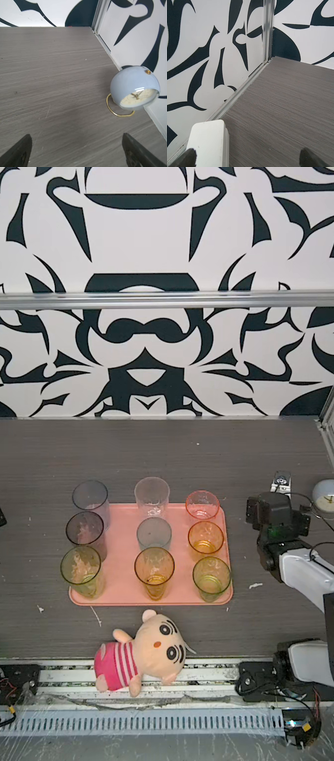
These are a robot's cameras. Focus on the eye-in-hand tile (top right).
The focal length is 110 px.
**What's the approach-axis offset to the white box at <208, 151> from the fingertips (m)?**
0.063 metres ahead.

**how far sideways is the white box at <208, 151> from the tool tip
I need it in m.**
Just about 0.064 metres to the left.

